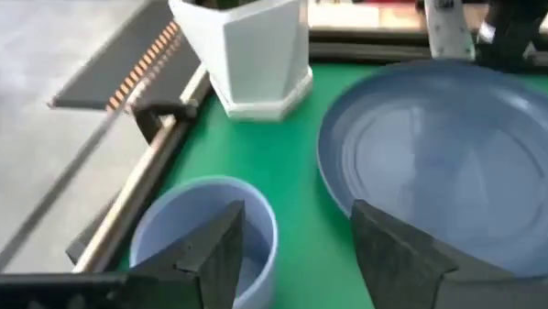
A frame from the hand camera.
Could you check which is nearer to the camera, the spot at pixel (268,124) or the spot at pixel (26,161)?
The nearer one is the spot at pixel (268,124).
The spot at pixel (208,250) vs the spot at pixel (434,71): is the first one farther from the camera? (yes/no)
No.
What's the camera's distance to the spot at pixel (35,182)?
Its depth is about 132.1 cm.
